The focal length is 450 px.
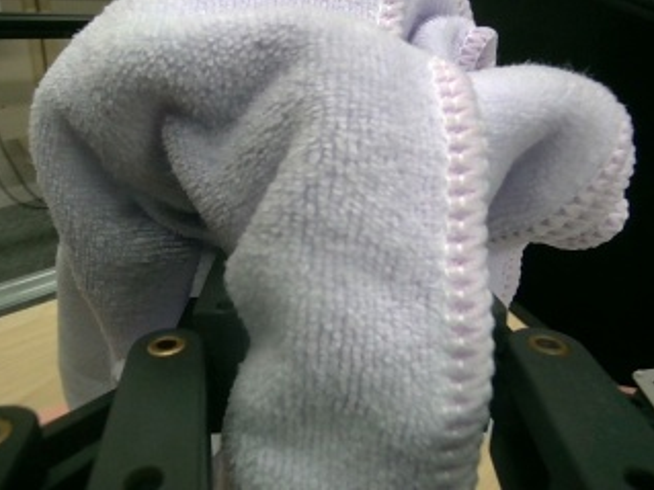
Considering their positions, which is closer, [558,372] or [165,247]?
[558,372]

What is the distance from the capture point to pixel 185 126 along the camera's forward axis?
0.07 m

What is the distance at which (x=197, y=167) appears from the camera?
7.4cm

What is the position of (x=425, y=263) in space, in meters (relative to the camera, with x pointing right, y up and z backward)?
(0.014, -0.003, -0.064)

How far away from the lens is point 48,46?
1.19 m

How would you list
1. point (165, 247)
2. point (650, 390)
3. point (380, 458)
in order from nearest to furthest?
point (380, 458)
point (165, 247)
point (650, 390)

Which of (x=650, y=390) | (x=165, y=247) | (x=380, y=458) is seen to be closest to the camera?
(x=380, y=458)

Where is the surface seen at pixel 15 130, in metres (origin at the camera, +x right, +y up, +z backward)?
(-0.961, 0.355, -1.287)

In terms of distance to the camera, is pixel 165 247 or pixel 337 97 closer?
pixel 337 97

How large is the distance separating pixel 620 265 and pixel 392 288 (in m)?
0.91

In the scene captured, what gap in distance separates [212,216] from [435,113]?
0.04 m

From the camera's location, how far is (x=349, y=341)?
62 millimetres

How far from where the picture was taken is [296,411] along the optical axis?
0.212 feet

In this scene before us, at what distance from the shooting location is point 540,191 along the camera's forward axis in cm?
8.8

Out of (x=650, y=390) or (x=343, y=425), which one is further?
(x=650, y=390)

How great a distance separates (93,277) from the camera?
0.09 metres

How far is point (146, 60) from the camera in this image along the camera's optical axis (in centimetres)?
7.0

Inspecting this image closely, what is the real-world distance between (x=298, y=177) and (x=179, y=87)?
2.6cm

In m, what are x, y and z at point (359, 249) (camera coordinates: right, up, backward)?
(0.004, -0.001, -0.063)

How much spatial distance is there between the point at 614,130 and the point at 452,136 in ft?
0.13

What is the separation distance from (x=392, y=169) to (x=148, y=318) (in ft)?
0.21

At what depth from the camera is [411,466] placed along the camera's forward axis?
62 millimetres

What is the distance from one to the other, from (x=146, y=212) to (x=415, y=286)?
0.06 m
